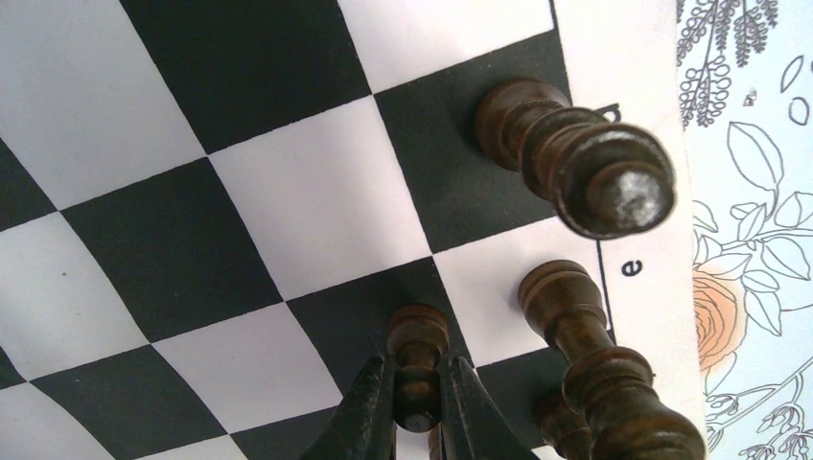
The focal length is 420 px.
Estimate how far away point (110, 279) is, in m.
0.097
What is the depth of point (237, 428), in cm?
11.9
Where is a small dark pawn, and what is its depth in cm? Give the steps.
Position in the image: (418, 334)
Edge pixels: (417, 305), (417, 431)
Size in pixels = 431 − 305 = 126 px
Physical size ≈ 2.8 cm
Distance from the camera = focal length × physical size / size in pixels = 420 × 2.8 / 126 = 9.3 cm
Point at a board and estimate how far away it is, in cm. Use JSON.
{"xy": [288, 192], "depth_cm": 9.0}
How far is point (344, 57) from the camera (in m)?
0.079
